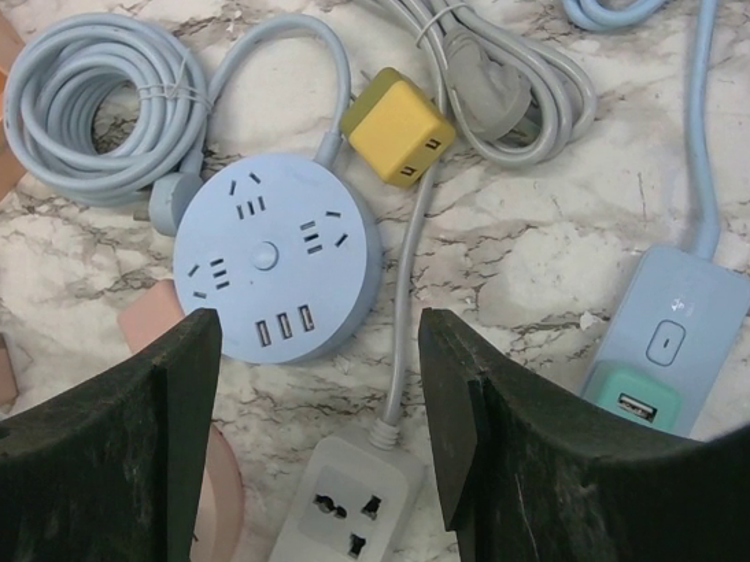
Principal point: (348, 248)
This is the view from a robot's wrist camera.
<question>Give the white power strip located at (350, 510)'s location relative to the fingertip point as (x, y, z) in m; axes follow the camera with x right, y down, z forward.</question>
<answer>(0.008, 0.101, 0.121)</answer>
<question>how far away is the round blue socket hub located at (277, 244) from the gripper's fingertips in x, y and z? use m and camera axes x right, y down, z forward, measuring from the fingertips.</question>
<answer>(-0.029, -0.020, 0.151)</answer>
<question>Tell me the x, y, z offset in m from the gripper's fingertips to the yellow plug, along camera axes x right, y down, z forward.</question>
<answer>(0.029, -0.076, 0.135)</answer>
